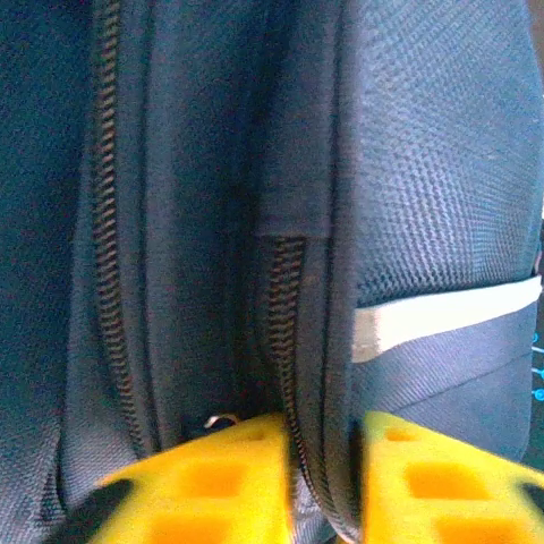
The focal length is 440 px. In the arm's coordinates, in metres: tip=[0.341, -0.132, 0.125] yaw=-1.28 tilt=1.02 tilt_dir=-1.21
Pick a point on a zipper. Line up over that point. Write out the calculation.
Zipper: at (287, 329)
Going straight down, the gripper lands at: (257, 402)
Offset right in the image ≈ -0.003 m
Offset up in the image ≈ 0.025 m
Image right, in the arm's axes = (cos(yaw), sin(yaw)) = (cos(-1.28), sin(-1.28)) = (0.287, -0.958)
Image up, in the arm's axes = (-sin(yaw), cos(yaw)) = (0.958, 0.287)
Move = offset right × image right + offset up × image up = -0.003 × (0.287, -0.958) + 0.025 × (0.958, 0.287) = (0.023, 0.010) m
Target = tip + move = (0.341, -0.132) + (0.023, 0.010) = (0.364, -0.122) m
Length of the move = √(0.023² + 0.010²) = 0.025 m
Lined up before the move (within 0.02 m)? 0.025 ≥ 0.02, so no
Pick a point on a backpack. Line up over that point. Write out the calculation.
Backpack: at (433, 170)
Going straight down, the gripper lands at: (257, 402)
Offset right in the image ≈ 0.039 m
Offset up in the image ≈ 0.049 m
Image right, in the arm's axes = (cos(yaw), sin(yaw)) = (cos(-1.28), sin(-1.28)) = (0.287, -0.958)
Image up, in the arm's axes = (-sin(yaw), cos(yaw)) = (0.958, 0.287)
Move = offset right × image right + offset up × image up = 0.039 × (0.287, -0.958) + 0.049 × (0.958, 0.287) = (0.058, -0.023) m
Target = tip + move = (0.341, -0.132) + (0.058, -0.023) = (0.399, -0.155) m
Length of the move = √(0.058² + (-0.023)²) = 0.062 m
Lined up before the move (within 0.02 m)? 0.062 ≥ 0.02, so no
